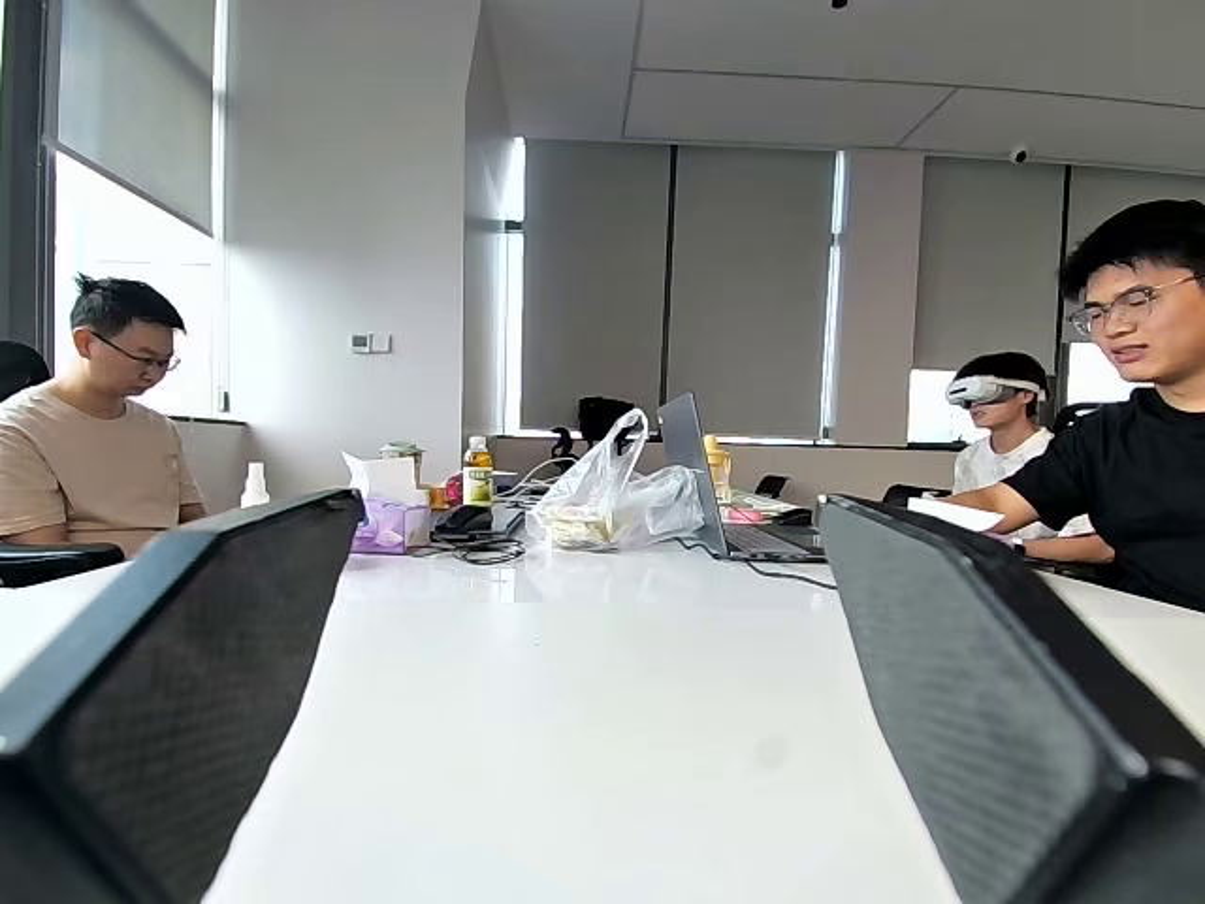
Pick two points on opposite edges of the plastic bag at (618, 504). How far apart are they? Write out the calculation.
Physical size ≈ 17.2 cm
Endpoints: (577, 464), (655, 541)
Size in pixels = sqrt((655 - 577)^2 + (541 - 464)^2) = 110 px
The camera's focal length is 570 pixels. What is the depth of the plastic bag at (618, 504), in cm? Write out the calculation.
Depth = focal length * physical size / size in pixels = 570 * 17.2 / 110 = 89.1 cm
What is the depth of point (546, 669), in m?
0.378
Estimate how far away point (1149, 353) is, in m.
0.813
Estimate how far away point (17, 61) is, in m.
1.457
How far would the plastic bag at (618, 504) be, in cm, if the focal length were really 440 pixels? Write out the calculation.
Depth = focal length * physical size / size in pixels = 440 * 17.2 / 110 = 68.8 cm
